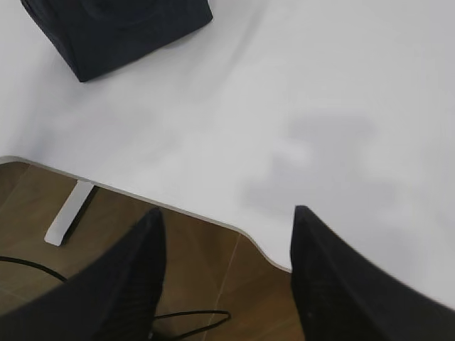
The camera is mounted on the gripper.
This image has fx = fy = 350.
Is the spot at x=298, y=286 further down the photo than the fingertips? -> yes
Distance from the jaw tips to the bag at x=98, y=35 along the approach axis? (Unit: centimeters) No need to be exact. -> around 42 cm
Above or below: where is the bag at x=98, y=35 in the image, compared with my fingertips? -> above
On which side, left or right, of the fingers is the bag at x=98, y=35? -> left
